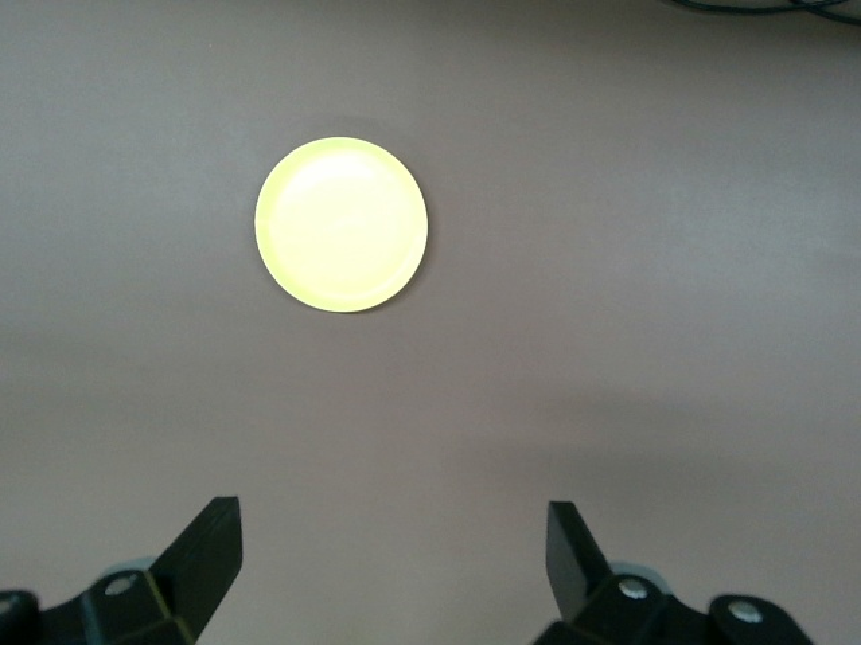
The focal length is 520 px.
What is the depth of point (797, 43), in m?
0.555
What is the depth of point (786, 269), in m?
0.582
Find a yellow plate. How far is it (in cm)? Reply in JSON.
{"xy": [342, 214], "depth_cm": 57.1}
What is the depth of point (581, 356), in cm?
59.1
